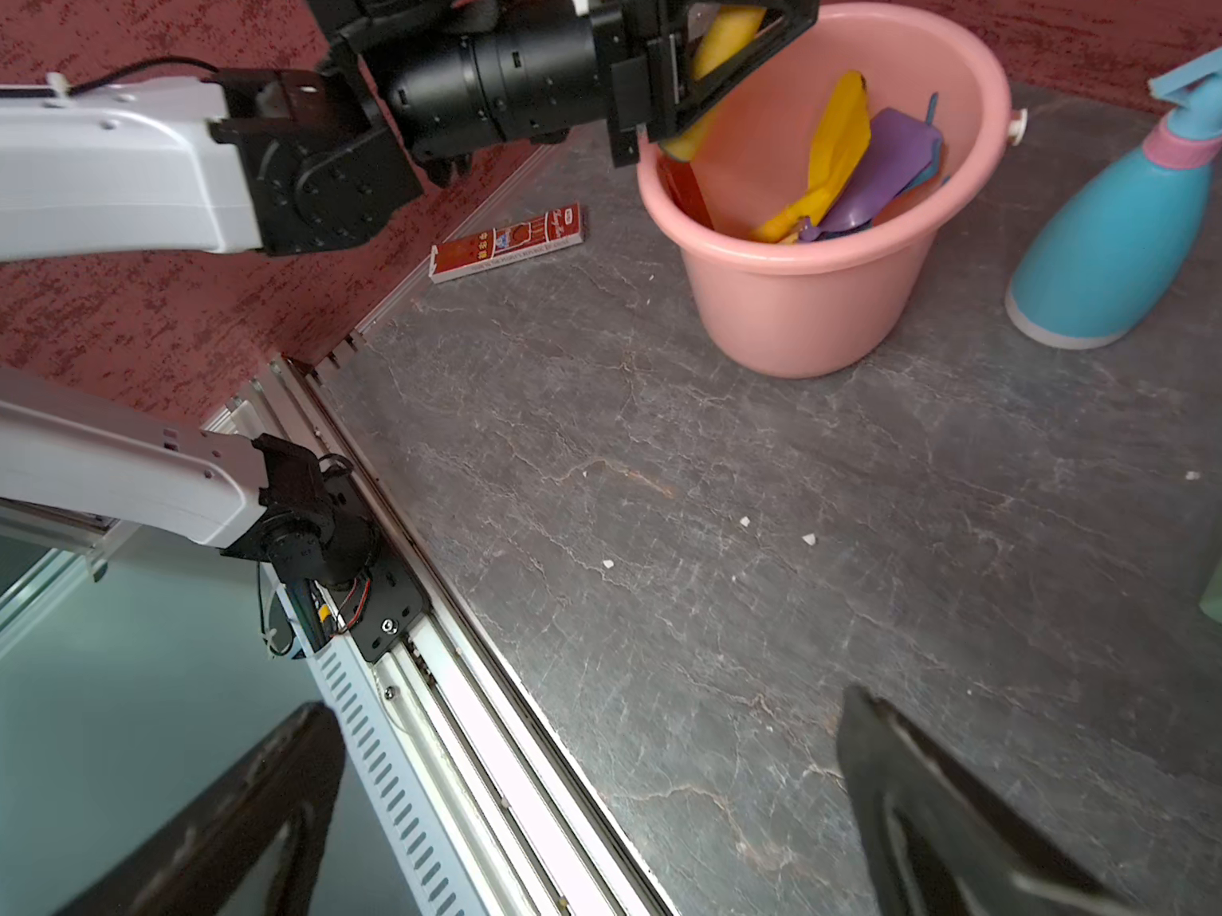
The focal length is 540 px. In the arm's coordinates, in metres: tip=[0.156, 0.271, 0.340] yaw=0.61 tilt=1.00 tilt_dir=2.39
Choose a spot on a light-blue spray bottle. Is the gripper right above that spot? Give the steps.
Light-blue spray bottle: pixel (1106, 256)
Spot straight below the gripper: (731, 745)
Error right in the image ≈ 0.272 m
Error up in the image ≈ 0.259 m
Image right, in the arm's axes = (cos(yaw), sin(yaw)) = (cos(0.61), sin(0.61)) = (0.820, 0.573)
Image up, in the arm's axes = (-sin(yaw), cos(yaw)) = (-0.573, 0.820)
Move = error right × image right + error up × image up = 0.272 × (0.820, 0.573) + 0.259 × (-0.573, 0.820) = (0.075, 0.368) m
New position = tip + move = (0.156, 0.271) + (0.075, 0.368) = (0.231, 0.639) m
Distance to move = √(0.075² + 0.368²) = 0.376 m
Lined up (within 0.02 m)? 0.376 ≥ 0.02, so no
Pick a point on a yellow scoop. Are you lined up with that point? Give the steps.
Yellow scoop: pixel (840, 140)
Spot straight below the gripper: (731, 745)
Error right in the image ≈ 0.127 m
Error up in the image ≈ 0.343 m
Image right, in the arm's axes = (cos(yaw), sin(yaw)) = (cos(0.61), sin(0.61)) = (0.820, 0.573)
Image up, in the arm's axes = (-sin(yaw), cos(yaw)) = (-0.573, 0.820)
Move = error right × image right + error up × image up = 0.127 × (0.820, 0.573) + 0.343 × (-0.573, 0.820) = (-0.092, 0.354) m
New position = tip + move = (0.156, 0.271) + (-0.092, 0.354) = (0.064, 0.625) m
Distance to move = √((-0.092)² + 0.354²) = 0.366 m
Lined up (within 0.02 m)? 0.366 ≥ 0.02, so no
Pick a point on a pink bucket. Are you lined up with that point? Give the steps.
Pink bucket: pixel (797, 306)
Spot straight below the gripper: (731, 745)
Error right in the image ≈ 0.080 m
Error up in the image ≈ 0.233 m
Image right, in the arm's axes = (cos(yaw), sin(yaw)) = (cos(0.61), sin(0.61)) = (0.820, 0.573)
Image up, in the arm's axes = (-sin(yaw), cos(yaw)) = (-0.573, 0.820)
Move = error right × image right + error up × image up = 0.080 × (0.820, 0.573) + 0.233 × (-0.573, 0.820) = (-0.068, 0.237) m
New position = tip + move = (0.156, 0.271) + (-0.068, 0.237) = (0.088, 0.508) m
Distance to move = √((-0.068)² + 0.237²) = 0.247 m
Lined up (within 0.02 m)? 0.247 ≥ 0.02, so no
